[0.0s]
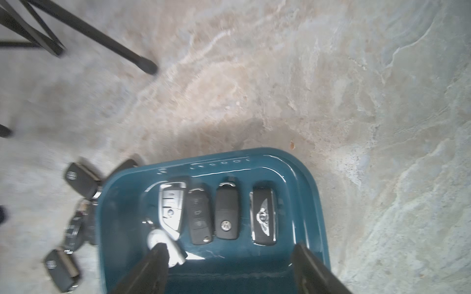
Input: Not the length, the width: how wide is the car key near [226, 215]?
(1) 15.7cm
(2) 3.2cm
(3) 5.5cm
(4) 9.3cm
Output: 2
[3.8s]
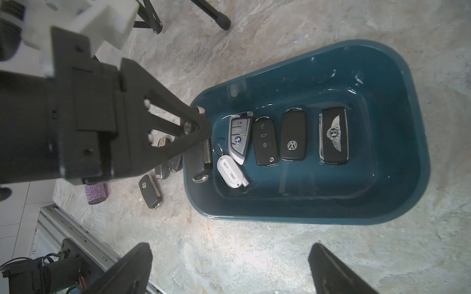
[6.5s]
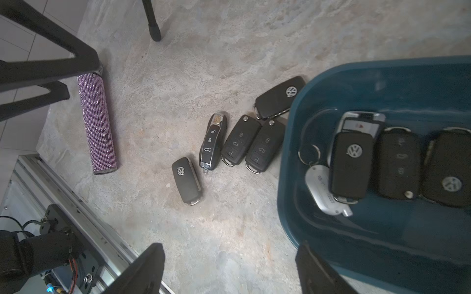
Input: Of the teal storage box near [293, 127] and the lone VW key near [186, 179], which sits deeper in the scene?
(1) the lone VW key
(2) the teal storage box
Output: 1
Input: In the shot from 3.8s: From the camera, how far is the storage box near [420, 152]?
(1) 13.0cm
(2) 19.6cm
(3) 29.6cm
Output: 1
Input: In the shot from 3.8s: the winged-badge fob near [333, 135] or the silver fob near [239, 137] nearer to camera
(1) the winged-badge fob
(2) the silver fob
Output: 1
